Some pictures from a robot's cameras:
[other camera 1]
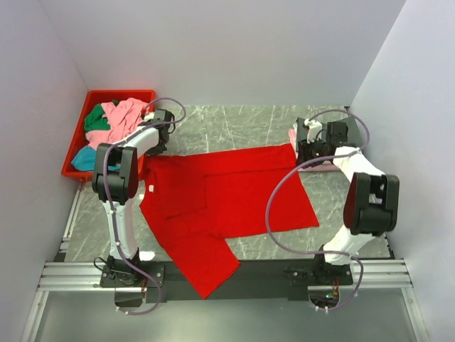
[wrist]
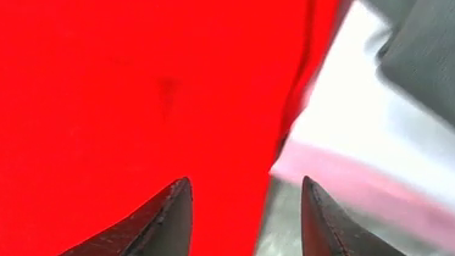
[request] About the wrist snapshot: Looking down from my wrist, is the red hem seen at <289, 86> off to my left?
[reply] No
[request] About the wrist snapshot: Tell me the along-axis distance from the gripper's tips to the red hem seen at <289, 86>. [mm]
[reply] 49
